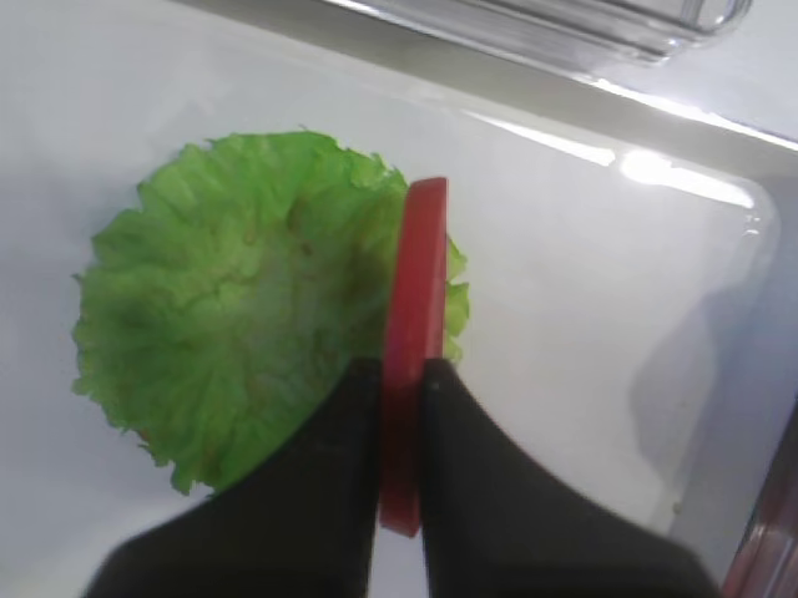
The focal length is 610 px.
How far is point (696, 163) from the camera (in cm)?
21.1
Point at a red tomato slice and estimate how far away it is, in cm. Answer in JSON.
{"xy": [415, 288], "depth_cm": 11.5}
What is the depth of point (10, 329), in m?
0.211
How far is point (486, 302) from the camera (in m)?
0.216
